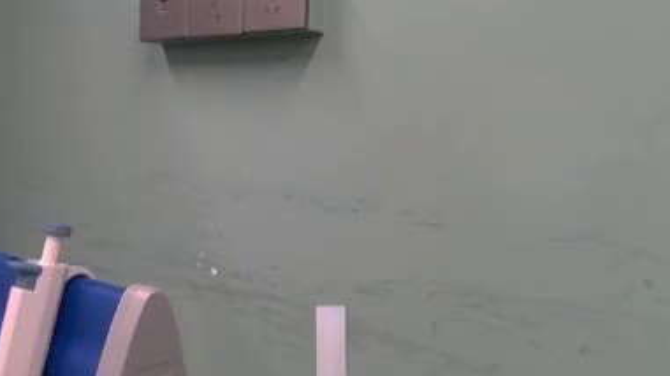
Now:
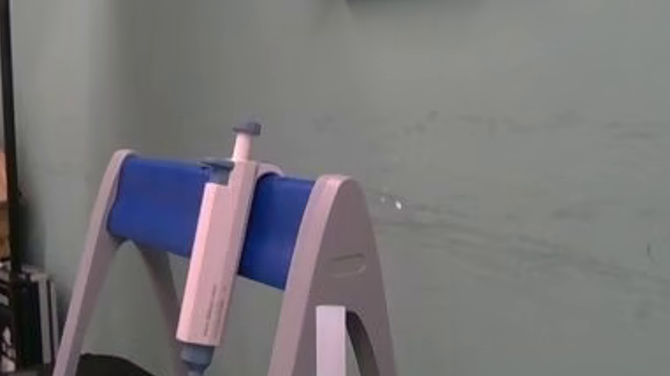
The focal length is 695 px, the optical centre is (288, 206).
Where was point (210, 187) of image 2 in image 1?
[15, 291]
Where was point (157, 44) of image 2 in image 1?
out of view
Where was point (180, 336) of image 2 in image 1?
out of view
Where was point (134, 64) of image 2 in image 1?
out of view
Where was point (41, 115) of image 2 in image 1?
out of view
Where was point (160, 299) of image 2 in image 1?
out of view
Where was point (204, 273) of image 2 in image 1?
out of view
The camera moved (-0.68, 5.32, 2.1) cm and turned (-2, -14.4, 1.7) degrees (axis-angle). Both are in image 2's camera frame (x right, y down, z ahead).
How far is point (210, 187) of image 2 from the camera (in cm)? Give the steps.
Same point in image 1: (15, 291)
Lens distortion: small
Corrected for the turn = (15, 291) rotated by (2, 14.4, -1.7) degrees = (205, 267)
Disparity in y = 267 − 187 = 80 px
Pixels from centre = 267 − 206 = 61 px
Depth = (focal length × move down − pixels from centre × move ahead) / disparity = (695 × 5.32 − 61 × 2.1) / 80 = (3697.4 − 128.1) / 80 = 3569.3 / 80 = 44.6 cm
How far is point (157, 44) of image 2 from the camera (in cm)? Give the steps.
Same point in image 1: out of view, so can't triangulate
Depth ≈ 125.1 cm
